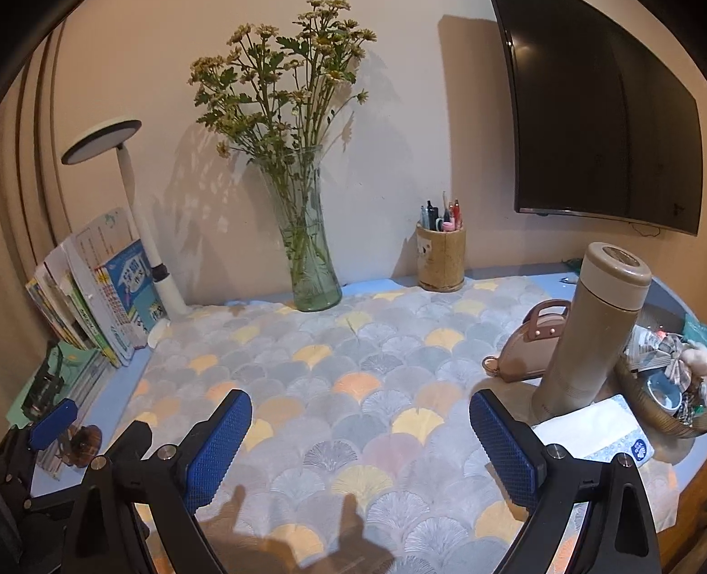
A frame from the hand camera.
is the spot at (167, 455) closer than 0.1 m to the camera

yes

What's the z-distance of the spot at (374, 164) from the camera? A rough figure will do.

0.47 m

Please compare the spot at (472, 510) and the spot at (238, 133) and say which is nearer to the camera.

the spot at (472, 510)

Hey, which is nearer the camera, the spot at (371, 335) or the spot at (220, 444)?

the spot at (220, 444)

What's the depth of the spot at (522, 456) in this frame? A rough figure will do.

0.06 m

